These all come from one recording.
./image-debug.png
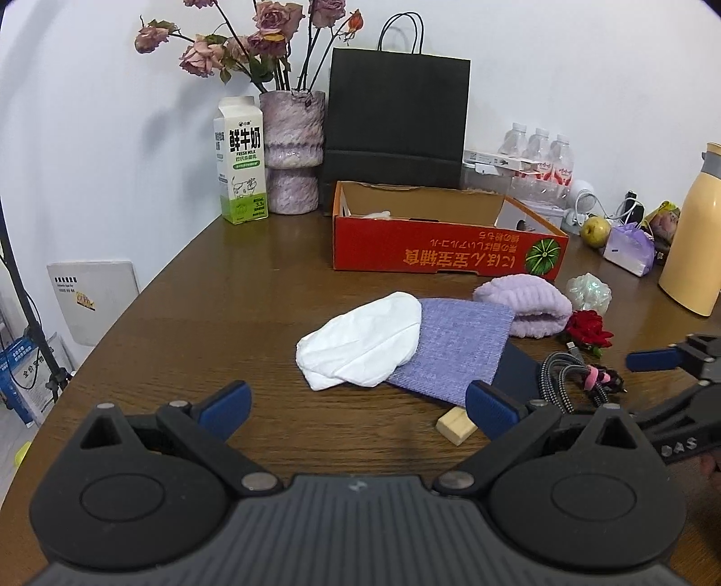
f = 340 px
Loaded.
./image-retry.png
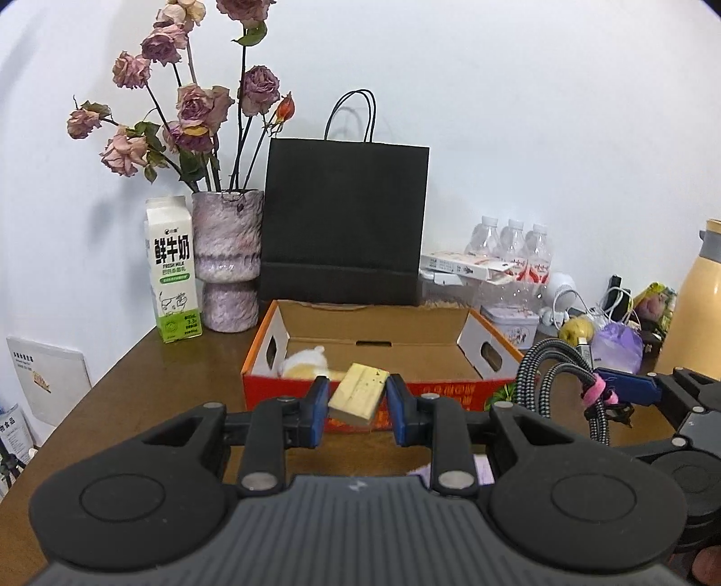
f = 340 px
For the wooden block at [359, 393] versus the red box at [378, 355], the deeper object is the red box.
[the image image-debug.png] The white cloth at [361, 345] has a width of 10.3 centimetres.
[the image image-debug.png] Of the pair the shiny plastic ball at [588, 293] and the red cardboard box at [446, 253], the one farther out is the red cardboard box.
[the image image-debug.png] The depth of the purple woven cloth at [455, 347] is 25.1 centimetres.
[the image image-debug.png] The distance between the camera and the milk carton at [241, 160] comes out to 52.7 centimetres.
